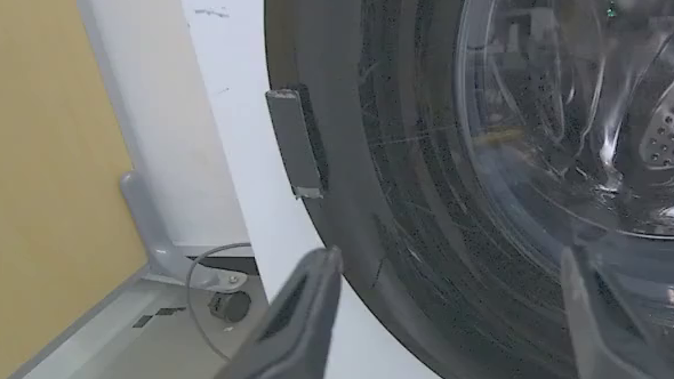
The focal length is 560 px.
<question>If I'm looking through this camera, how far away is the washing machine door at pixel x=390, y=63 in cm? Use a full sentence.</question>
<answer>The estimated depth of the washing machine door at pixel x=390, y=63 from the camera is 30.2 cm.</answer>
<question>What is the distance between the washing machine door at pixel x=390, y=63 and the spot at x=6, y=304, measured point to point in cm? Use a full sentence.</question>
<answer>distance from the washing machine door at pixel x=390, y=63 to the spot at x=6, y=304 is roughly 79.5 cm</answer>
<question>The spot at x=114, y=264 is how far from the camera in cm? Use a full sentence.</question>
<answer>In camera coordinates, the spot at x=114, y=264 has a depth of 105.1 cm.</answer>
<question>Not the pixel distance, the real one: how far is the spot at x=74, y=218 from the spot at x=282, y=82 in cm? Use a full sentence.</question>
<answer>Between the spot at x=74, y=218 and the spot at x=282, y=82, the distance is 77.7 cm.</answer>
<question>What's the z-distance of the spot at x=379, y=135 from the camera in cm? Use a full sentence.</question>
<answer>The spot at x=379, y=135 lies at roughly 31.5 cm from the camera.</answer>
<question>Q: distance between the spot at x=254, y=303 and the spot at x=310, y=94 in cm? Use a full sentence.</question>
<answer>The segment joining the spot at x=254, y=303 and the spot at x=310, y=94 has a length of 79.5 cm.</answer>
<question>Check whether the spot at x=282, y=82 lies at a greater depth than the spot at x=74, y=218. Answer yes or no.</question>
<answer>No</answer>
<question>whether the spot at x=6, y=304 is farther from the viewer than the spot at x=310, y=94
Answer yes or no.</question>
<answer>Yes</answer>
